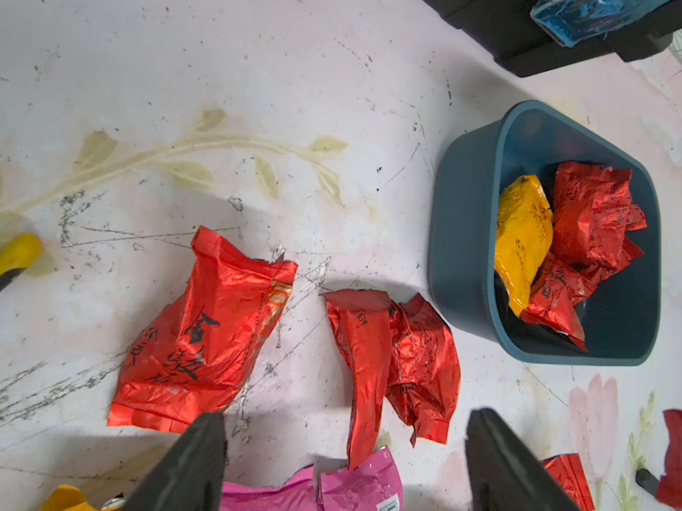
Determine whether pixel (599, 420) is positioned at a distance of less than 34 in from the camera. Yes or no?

yes

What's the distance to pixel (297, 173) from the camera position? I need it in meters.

about 0.243 m

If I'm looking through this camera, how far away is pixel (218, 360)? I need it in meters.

about 0.188 m

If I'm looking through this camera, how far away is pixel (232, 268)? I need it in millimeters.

about 185 mm

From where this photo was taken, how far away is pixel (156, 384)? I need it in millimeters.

about 193 mm

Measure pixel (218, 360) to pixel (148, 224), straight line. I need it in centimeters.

about 7.3 cm

